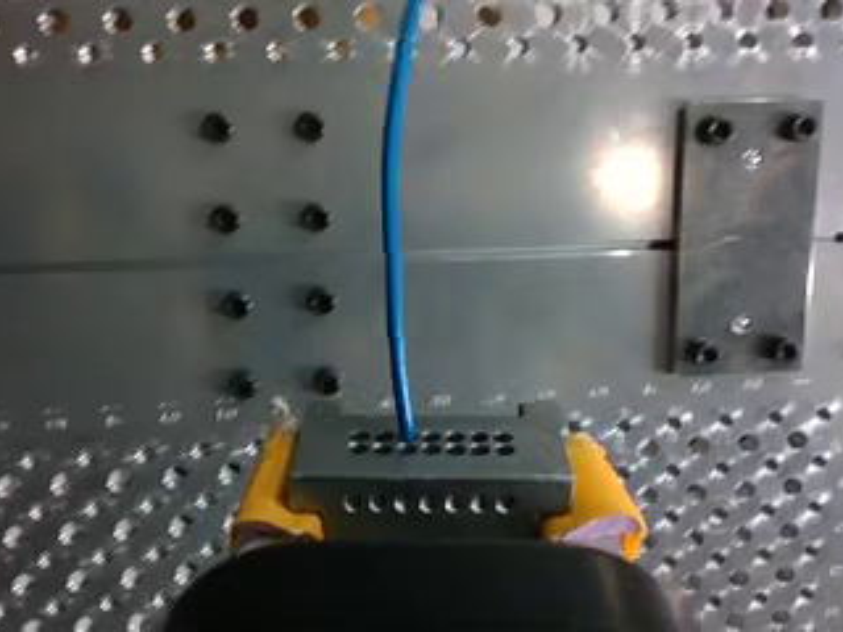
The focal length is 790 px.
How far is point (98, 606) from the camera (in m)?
0.305
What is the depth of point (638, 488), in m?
0.314
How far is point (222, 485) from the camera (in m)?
0.297
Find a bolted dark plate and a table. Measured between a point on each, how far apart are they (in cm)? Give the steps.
Bolted dark plate: at (741, 238), depth ≈ 28.8 cm
Table: at (22, 554), depth ≈ 29.7 cm
Offset across the image ≈ 28.9 cm
Depth offset = 29.7 − 28.8 = 0.9 cm
Distance = √(offset across the image² + depth offset²) = √(28.9² + 0.9²) = 28.9 cm
